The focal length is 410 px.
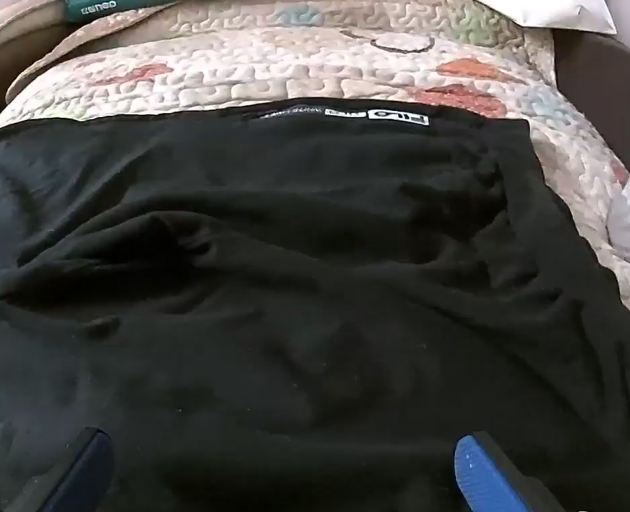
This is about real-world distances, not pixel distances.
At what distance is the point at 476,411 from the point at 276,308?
90 mm

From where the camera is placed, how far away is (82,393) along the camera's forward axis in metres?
0.135

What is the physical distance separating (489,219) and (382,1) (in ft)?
1.512

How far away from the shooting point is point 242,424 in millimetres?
131

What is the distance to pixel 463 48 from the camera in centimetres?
44.9

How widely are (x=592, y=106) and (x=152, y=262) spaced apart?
1.649 ft

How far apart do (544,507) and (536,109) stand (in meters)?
0.383

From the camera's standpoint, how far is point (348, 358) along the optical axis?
153mm

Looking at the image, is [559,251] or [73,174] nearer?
[559,251]

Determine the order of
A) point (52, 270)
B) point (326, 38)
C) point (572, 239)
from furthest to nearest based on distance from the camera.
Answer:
1. point (326, 38)
2. point (572, 239)
3. point (52, 270)

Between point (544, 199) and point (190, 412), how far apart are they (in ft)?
0.708

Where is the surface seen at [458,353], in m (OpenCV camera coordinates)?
(0.057, 0.037, 0.153)

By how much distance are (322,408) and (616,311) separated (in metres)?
0.150

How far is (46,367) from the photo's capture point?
0.141m

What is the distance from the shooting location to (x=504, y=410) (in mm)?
137

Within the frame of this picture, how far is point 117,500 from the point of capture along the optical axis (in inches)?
4.20

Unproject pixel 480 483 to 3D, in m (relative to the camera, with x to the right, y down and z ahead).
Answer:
(0.045, 0.058, 0.091)

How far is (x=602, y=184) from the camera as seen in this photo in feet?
0.937

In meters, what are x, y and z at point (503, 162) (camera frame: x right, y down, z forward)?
(0.122, -0.063, 0.244)

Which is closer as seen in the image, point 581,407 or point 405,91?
point 581,407

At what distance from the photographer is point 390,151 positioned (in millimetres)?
263

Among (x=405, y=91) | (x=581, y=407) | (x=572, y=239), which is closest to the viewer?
(x=581, y=407)
